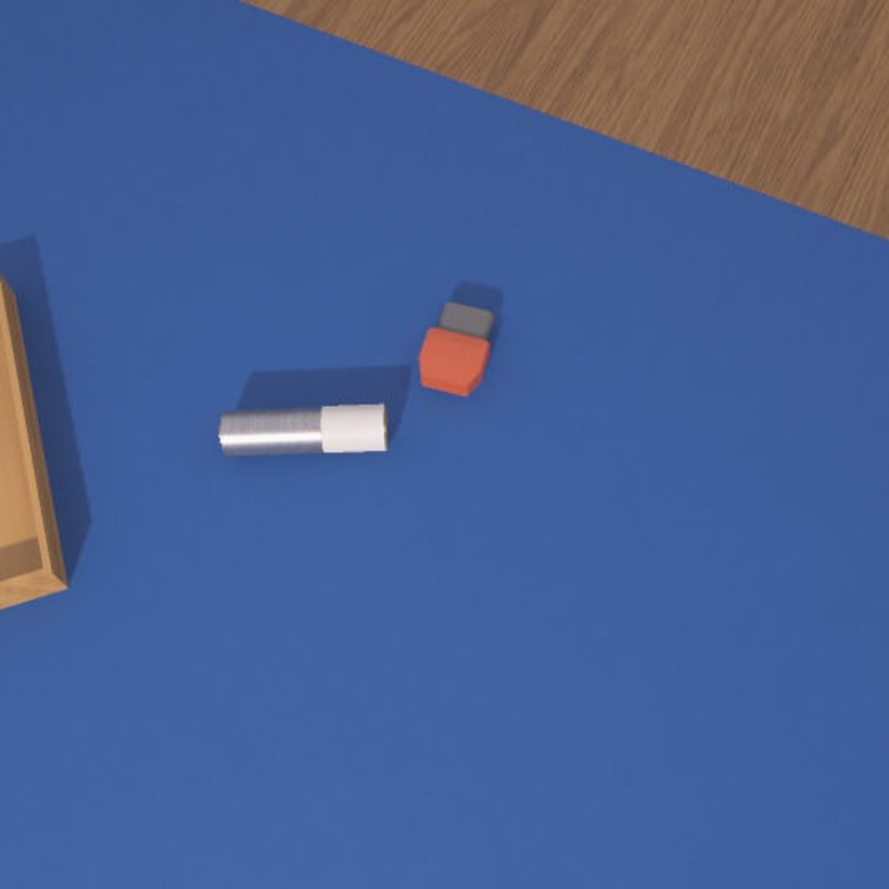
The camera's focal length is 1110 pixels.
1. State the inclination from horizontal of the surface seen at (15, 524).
0°
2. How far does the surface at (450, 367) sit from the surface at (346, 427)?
3.9 centimetres
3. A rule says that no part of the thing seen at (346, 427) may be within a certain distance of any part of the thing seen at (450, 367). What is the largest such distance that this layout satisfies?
1.5 centimetres
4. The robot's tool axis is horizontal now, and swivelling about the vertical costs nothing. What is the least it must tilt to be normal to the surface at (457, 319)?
90°
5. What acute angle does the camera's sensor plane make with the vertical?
64°
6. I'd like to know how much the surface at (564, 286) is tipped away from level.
0°
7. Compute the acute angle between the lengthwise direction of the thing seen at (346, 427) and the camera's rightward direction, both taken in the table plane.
2°
